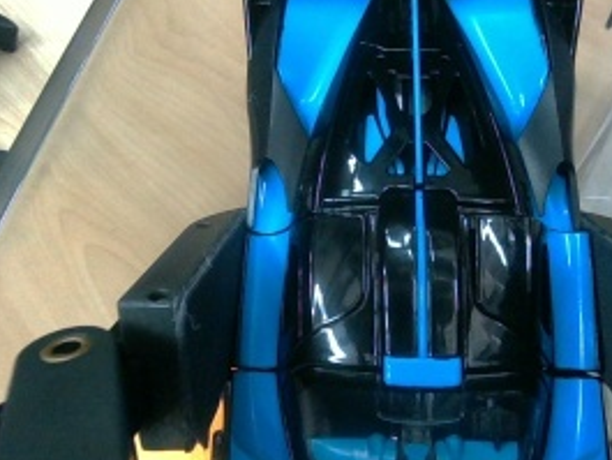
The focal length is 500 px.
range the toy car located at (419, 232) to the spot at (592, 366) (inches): 1.4
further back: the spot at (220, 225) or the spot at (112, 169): spot at (112, 169)
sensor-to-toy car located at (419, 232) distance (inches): 3.3
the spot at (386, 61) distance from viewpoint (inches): 3.6
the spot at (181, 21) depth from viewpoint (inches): 12.6
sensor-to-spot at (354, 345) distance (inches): 3.3
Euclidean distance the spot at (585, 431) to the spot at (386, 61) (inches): 2.8
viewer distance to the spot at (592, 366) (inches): 3.1
